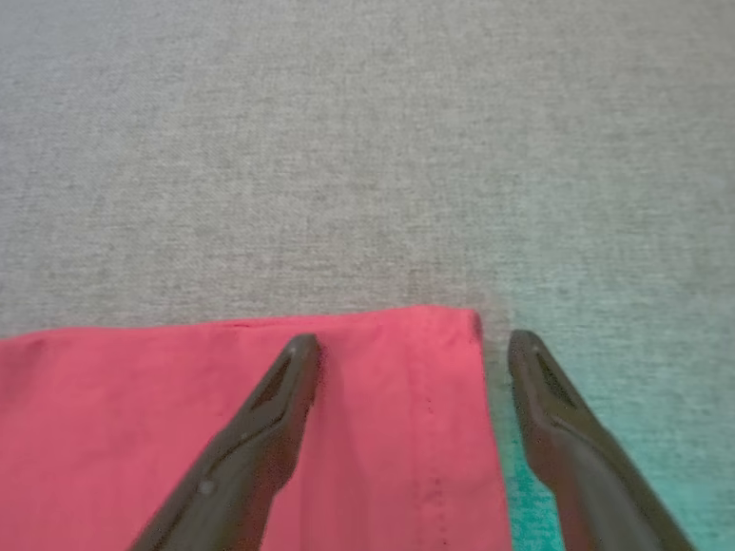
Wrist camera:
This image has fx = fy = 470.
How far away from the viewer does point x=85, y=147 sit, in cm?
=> Roughly 15.1 centimetres.
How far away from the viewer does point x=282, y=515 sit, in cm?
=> Roughly 9.5 centimetres.
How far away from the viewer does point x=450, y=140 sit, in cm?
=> Roughly 13.2 centimetres.
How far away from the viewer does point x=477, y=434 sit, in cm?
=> Roughly 9.4 centimetres.
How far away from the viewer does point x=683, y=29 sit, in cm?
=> Roughly 14.1 centimetres.
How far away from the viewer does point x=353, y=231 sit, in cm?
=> Roughly 12.3 centimetres.
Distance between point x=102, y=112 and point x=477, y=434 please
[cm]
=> Roughly 15.0 centimetres.
